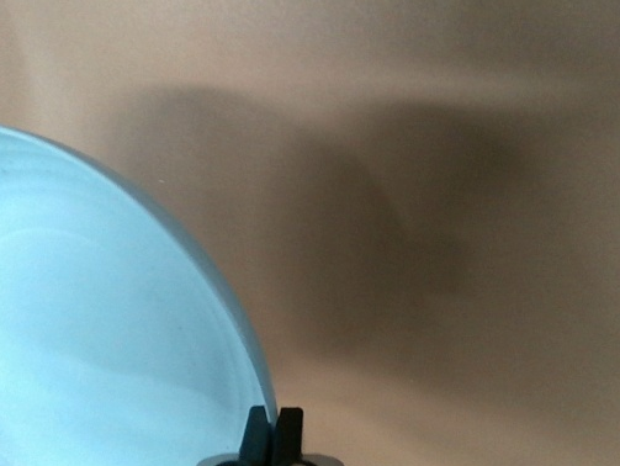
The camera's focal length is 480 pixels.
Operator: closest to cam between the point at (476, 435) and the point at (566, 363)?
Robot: the point at (566, 363)
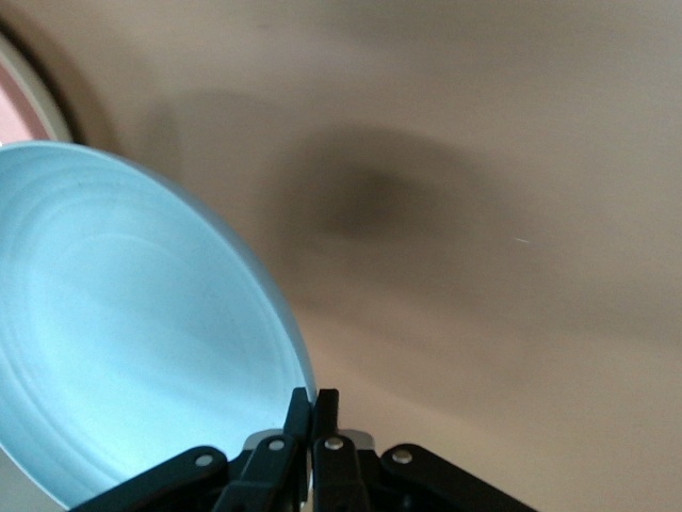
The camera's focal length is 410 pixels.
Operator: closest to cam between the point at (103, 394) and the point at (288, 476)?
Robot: the point at (288, 476)
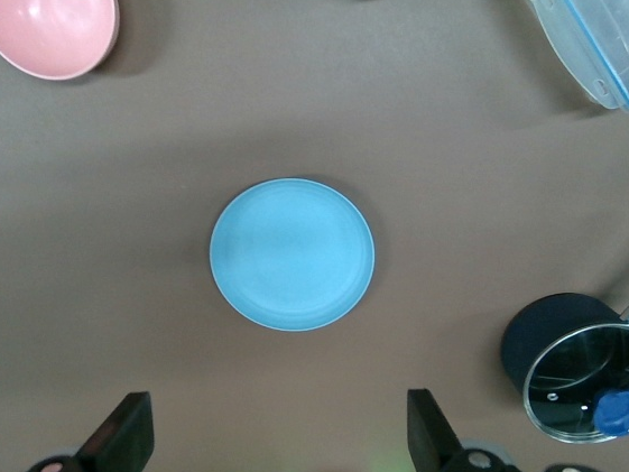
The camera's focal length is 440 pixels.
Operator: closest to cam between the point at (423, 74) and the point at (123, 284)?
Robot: the point at (423, 74)
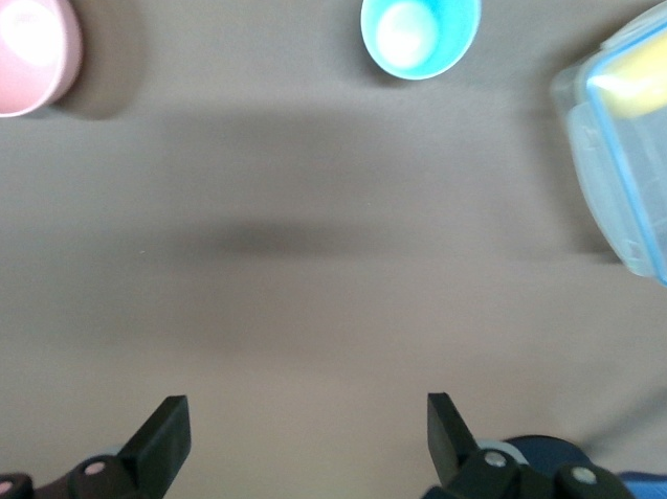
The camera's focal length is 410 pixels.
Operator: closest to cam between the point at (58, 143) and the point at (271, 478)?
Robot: the point at (58, 143)
